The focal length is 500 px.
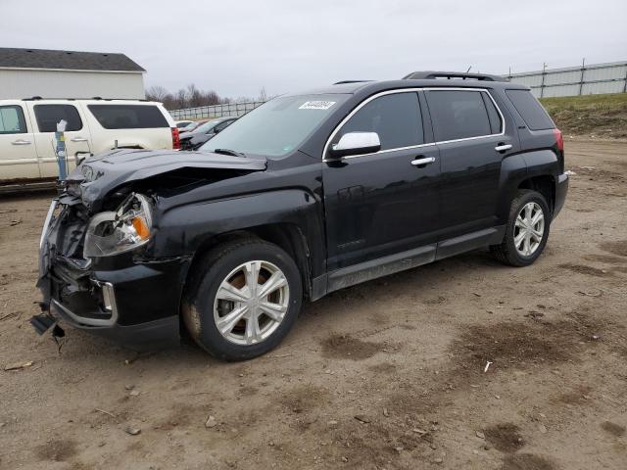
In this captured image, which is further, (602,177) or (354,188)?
(602,177)

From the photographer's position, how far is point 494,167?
470 cm

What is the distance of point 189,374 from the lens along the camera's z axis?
10.6ft

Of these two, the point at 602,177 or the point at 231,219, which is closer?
the point at 231,219

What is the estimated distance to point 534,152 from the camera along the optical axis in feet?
16.8

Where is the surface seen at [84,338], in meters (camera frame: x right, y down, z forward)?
(-1.71, 0.77, 3.73)

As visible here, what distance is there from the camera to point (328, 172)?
3.60 metres

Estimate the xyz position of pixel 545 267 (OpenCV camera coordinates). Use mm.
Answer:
(2428, 344, 5230)

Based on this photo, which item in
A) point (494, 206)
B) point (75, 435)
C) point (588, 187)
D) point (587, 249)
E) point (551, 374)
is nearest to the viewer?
point (75, 435)

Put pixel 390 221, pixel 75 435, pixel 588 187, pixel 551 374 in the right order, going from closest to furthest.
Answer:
pixel 75 435 < pixel 551 374 < pixel 390 221 < pixel 588 187

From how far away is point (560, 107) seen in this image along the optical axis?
25078mm

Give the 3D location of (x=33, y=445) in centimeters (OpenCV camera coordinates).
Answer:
(-145, 109, 260)

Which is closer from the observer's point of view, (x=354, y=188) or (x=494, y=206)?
(x=354, y=188)

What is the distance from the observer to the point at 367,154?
380cm

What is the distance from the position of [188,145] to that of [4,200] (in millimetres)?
6307

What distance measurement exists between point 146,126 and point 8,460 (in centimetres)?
900

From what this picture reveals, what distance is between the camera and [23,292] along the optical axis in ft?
15.3

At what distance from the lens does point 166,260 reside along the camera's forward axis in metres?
2.93

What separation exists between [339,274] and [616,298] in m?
2.52

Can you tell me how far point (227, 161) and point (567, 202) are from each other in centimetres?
732

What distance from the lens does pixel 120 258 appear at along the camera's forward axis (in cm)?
288

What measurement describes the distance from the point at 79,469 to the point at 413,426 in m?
1.68

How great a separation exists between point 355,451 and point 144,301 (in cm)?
145
